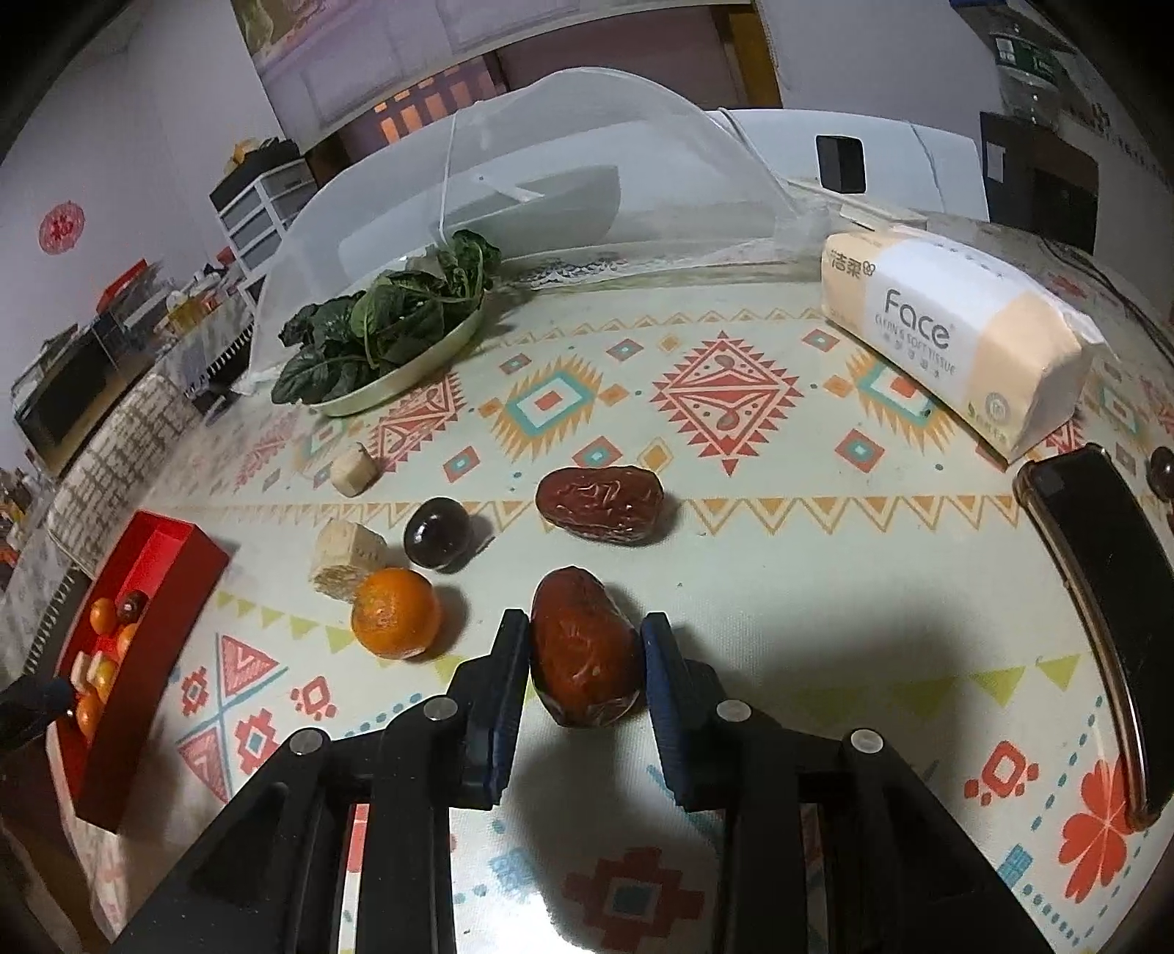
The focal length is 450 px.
How wide must the gripper open to fit around the reddish-brown date at (613, 505)? A rough figure will do. Use a full sentence.
The real-world width of the reddish-brown date at (613, 505) is close to 24 millimeters.
Before I go further, how long is the reddish-brown date at (613, 505)? A rough figure will do. Use a full sentence.
Physically, the reddish-brown date at (613, 505) is about 44 millimeters in length.
Depth reading at the reddish-brown date at (613, 505)? A rough figure will do. Use a full sentence.
The distance from the camera to the reddish-brown date at (613, 505) comes out to 144 millimeters.
